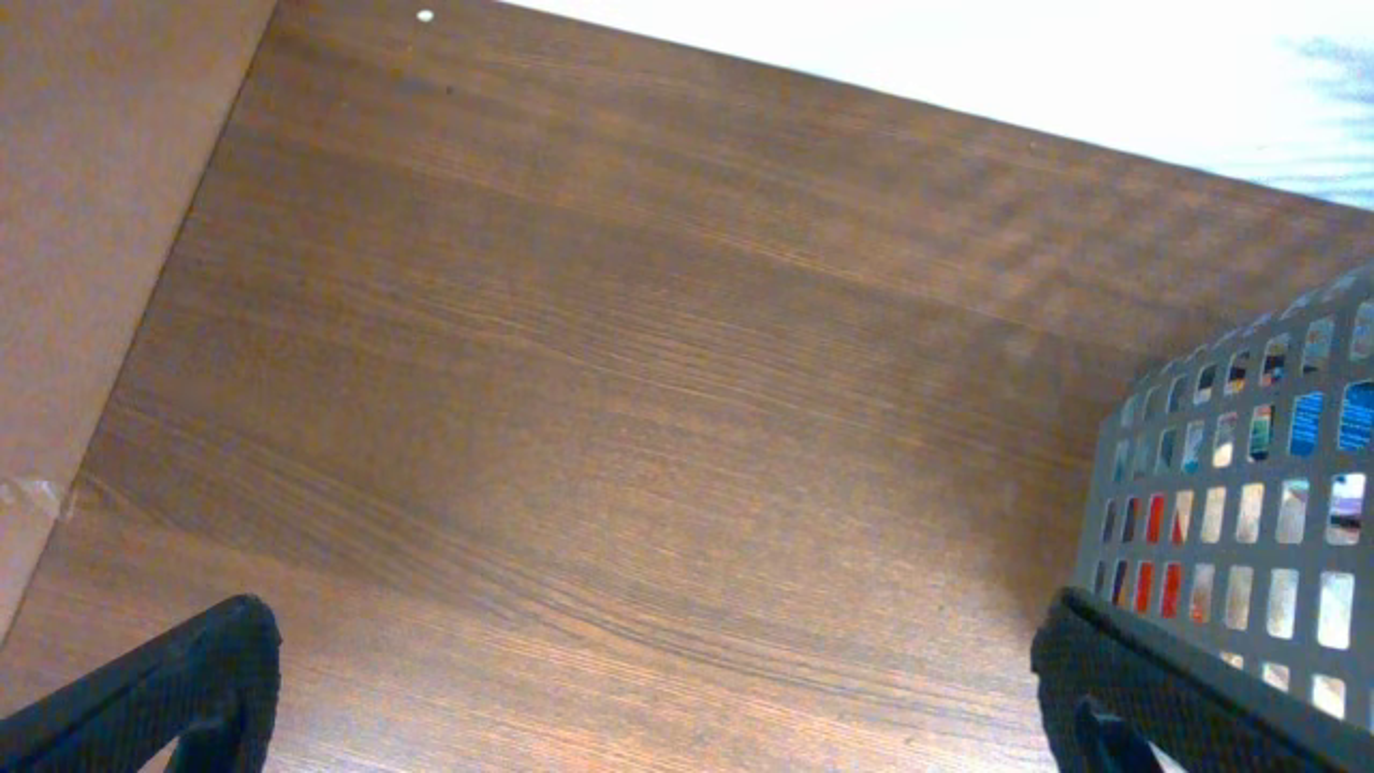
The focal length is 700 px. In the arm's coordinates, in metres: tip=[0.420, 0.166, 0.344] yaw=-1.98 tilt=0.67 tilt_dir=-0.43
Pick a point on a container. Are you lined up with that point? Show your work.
Container: at (1244, 535)
Going straight down, the gripper lands at: (678, 561)
Offset right in the image ≈ 0.235 m
Offset up in the image ≈ 0.016 m
Image right, in the arm's axes = (cos(yaw), sin(yaw)) = (cos(-1.98), sin(-1.98)) = (-0.398, -0.917)
Image up, in the arm's axes = (-sin(yaw), cos(yaw)) = (0.917, -0.398)
Move = offset right × image right + offset up × image up = 0.235 × (-0.398, -0.917) + 0.016 × (0.917, -0.398) = (-0.079, -0.222) m
New position = tip + move = (0.420, 0.166) + (-0.079, -0.222) = (0.341, -0.056) m
Length of the move = √((-0.079)² + (-0.222)²) = 0.236 m
Lined up (within 0.02 m)? 0.236 ≥ 0.02, so no
